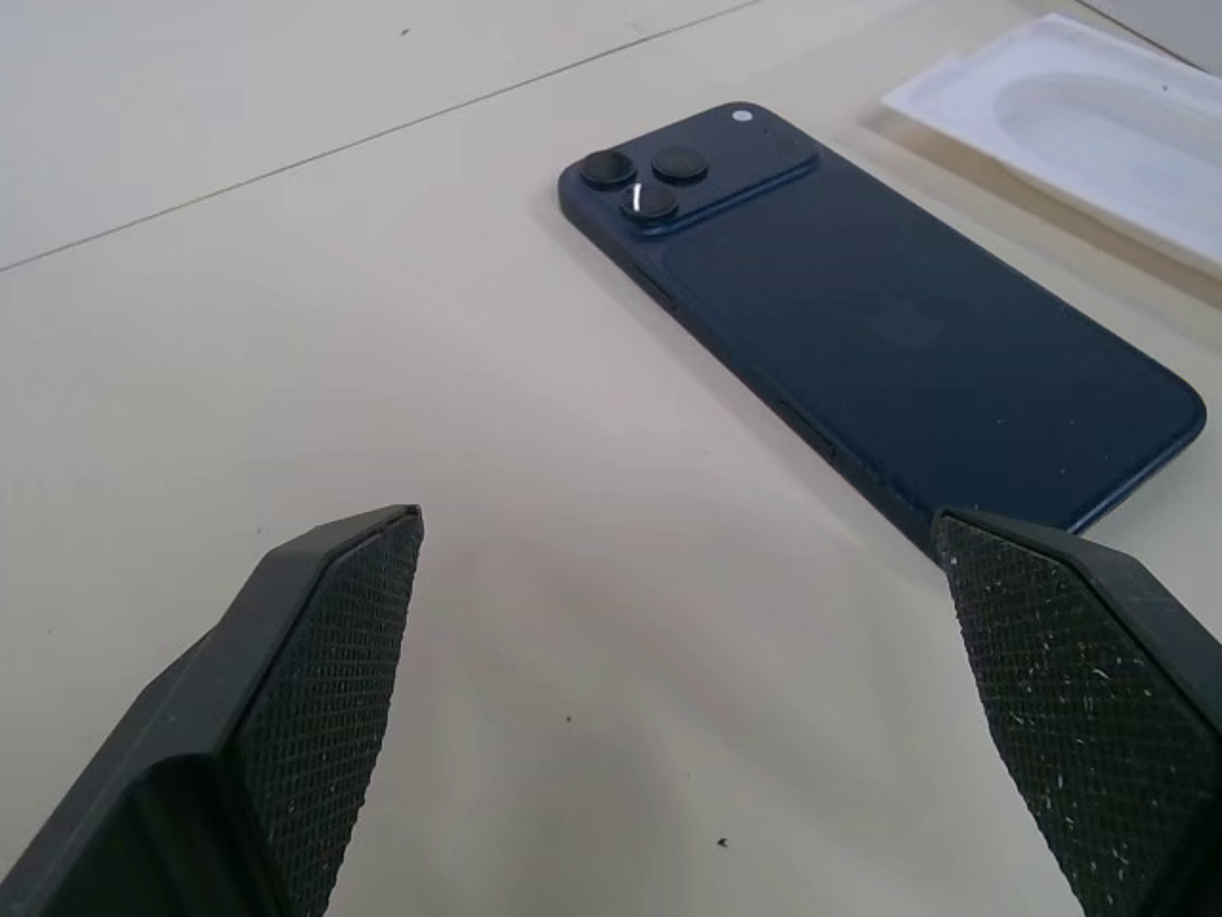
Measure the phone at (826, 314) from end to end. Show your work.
Actual size ≈ 15.2 cm
Endpoints: (588, 155), (1112, 505)
Size in the image = √((1112 − 588)² + (505 − 155)²) = 630 px
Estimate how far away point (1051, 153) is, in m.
0.217
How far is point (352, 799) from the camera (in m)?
0.076
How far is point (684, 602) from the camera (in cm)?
13.8
